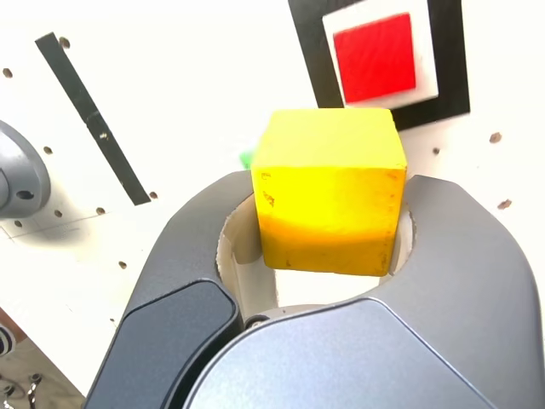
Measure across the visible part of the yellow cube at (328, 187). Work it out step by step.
Physical size: about 5.2 cm
Endpoints: (328, 109), (328, 271)
Apparent size = 271 - 109 = 162 px
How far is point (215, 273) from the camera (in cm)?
7.6
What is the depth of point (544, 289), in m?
0.281
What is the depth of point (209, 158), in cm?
27.6
